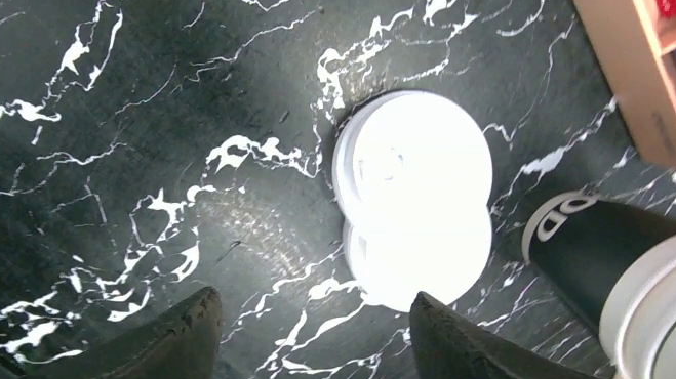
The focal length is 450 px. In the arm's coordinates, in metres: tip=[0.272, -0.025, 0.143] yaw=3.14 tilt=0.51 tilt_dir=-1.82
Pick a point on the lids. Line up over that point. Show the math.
Lids: pixel (411, 172)
Where the gripper would land: (287, 197)
Offset right in the picture ≈ 0.064 m
Offset up in the picture ≈ 0.022 m
Picture right, in the arm's axes = (cos(yaw), sin(yaw)) = (cos(3.14), sin(3.14)) = (-1.000, 0.002)
Picture up, in the arm's axes = (-sin(yaw), cos(yaw)) = (-0.002, -1.000)
Move = offset right × picture right + offset up × picture up = 0.064 × (-1.000, 0.002) + 0.022 × (-0.002, -1.000) = (-0.064, -0.022) m
New position = tip + move = (0.272, -0.025) + (-0.064, -0.022) = (0.208, -0.047) m
Distance to move = √((-0.064)² + (-0.022)²) = 0.068 m
Lined up before the move (within 0.02 m)? 0.068 ≥ 0.02, so no
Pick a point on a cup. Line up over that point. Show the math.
Cup: pixel (611, 254)
Where the gripper would land: (287, 197)
Offset right in the picture ≈ 0.154 m
Offset up in the picture ≈ -0.012 m
Picture right, in the arm's axes = (cos(yaw), sin(yaw)) = (cos(3.14), sin(3.14)) = (-1.000, 0.002)
Picture up, in the arm's axes = (-sin(yaw), cos(yaw)) = (-0.002, -1.000)
Move = offset right × picture right + offset up × picture up = 0.154 × (-1.000, 0.002) + (-0.012) × (-0.002, -1.000) = (-0.154, 0.012) m
New position = tip + move = (0.272, -0.025) + (-0.154, 0.012) = (0.118, -0.013) m
Distance to move = √((-0.154)² + 0.012²) = 0.154 m
Lined up before the move (within 0.02 m)? 0.154 ≥ 0.02, so no
